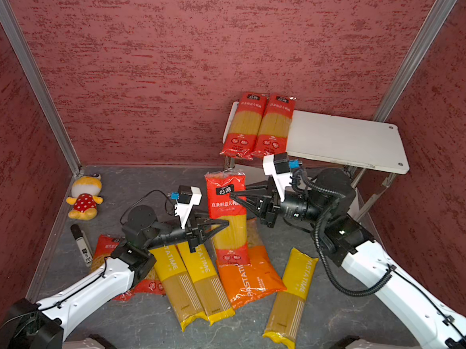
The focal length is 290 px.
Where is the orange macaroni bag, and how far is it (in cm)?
(258, 278), 88.3 cm
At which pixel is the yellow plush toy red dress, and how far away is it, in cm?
(85, 198), 104.4 cm
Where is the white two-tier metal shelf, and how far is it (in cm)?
(351, 144), 132.7 cm
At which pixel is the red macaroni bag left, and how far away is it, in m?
(151, 284), 0.870 m
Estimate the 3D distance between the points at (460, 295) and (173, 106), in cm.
100.6
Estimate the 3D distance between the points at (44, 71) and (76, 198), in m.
0.438
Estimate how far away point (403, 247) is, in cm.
95.9
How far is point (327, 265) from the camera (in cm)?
52.6
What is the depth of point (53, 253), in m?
0.990
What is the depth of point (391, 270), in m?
0.476
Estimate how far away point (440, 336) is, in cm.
40.7
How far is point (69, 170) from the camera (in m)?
1.244
